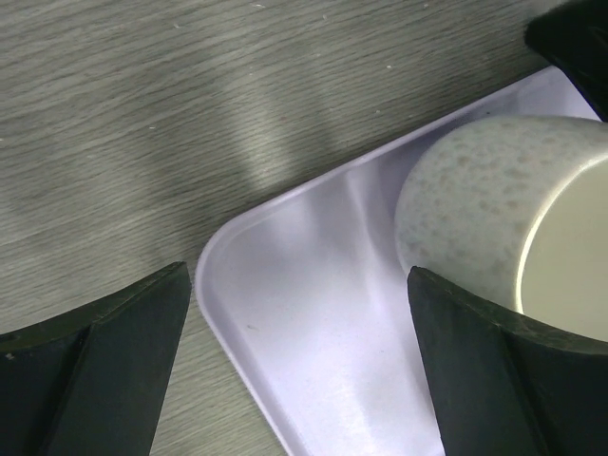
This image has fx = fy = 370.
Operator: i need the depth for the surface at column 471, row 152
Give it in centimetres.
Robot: Around 14.8cm
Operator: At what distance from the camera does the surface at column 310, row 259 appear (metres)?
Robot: Around 0.190m
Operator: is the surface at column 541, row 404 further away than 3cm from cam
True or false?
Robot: True
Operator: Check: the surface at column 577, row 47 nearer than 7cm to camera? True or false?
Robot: False
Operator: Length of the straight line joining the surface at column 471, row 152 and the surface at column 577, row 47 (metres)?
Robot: Around 0.076m
